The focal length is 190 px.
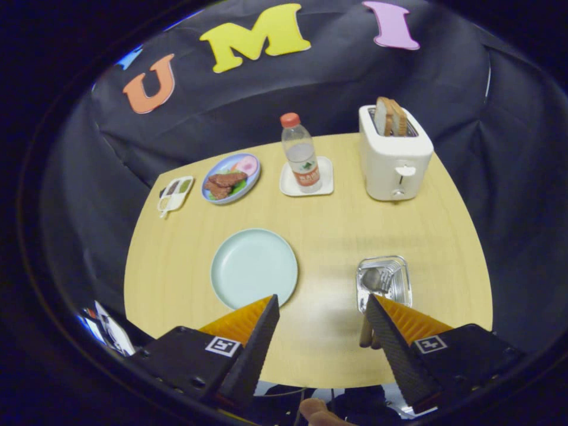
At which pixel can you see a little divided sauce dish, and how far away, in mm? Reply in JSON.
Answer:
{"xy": [176, 193], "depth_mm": 629}

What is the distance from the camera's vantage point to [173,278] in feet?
1.466

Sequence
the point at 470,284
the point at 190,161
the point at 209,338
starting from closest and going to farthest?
1. the point at 209,338
2. the point at 470,284
3. the point at 190,161

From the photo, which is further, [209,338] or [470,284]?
[470,284]

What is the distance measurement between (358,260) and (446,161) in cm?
77.3

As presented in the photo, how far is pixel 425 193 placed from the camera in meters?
0.363

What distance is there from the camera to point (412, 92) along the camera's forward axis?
17.52 inches

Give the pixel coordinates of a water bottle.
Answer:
(300,152)

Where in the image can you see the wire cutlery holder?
[384, 283]

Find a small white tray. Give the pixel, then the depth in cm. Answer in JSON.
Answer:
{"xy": [325, 177], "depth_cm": 47.7}

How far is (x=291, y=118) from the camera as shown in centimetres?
28.8

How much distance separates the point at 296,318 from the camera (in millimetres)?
307

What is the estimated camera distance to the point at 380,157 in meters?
0.284

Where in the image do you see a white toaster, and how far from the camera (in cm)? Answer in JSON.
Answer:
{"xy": [394, 155], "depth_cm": 26.6}

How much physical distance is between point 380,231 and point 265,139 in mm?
626

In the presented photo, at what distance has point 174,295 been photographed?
0.414 metres

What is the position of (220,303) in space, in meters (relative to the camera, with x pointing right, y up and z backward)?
(-0.156, -0.228, -0.371)

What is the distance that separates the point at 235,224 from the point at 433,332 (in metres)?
0.478

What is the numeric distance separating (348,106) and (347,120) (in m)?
0.069

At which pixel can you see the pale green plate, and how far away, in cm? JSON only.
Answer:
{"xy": [254, 268], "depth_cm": 39.1}

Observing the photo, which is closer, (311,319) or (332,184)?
(311,319)

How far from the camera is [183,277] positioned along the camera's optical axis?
0.439 m

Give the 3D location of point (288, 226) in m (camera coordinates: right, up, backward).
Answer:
(0.010, -0.036, -0.435)
